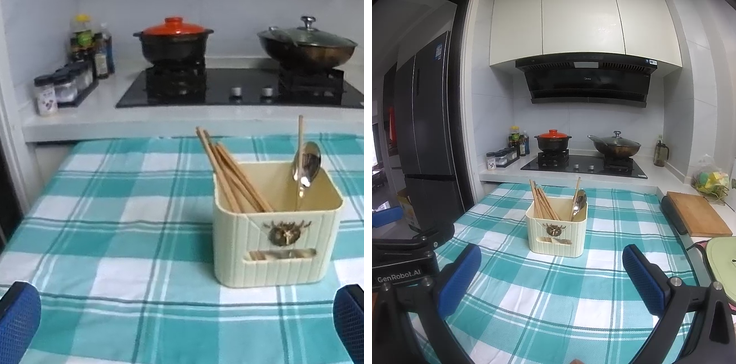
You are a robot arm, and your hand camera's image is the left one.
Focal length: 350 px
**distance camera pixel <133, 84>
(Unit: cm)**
Its depth is about 109.3 cm.

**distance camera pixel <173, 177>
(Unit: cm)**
Its depth is about 69.5 cm.

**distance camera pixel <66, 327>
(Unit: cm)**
Its depth is about 39.5 cm.

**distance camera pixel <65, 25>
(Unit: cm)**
Its depth is about 109.2 cm.

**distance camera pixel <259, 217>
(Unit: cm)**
Its depth is about 38.4 cm.

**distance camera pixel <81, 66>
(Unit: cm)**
Its depth is about 103.0 cm.

